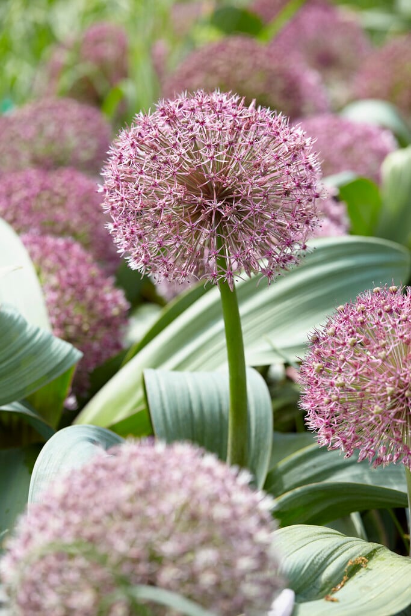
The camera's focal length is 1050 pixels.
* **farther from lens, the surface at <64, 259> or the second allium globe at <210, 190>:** the surface at <64, 259>
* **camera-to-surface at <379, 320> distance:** 544 mm
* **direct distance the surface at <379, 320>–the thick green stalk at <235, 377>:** 91 mm
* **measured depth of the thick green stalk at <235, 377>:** 587 mm
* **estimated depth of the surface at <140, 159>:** 560 mm
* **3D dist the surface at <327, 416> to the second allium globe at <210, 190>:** 135 mm
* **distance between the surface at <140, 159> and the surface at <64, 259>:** 251 mm
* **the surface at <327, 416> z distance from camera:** 535 mm
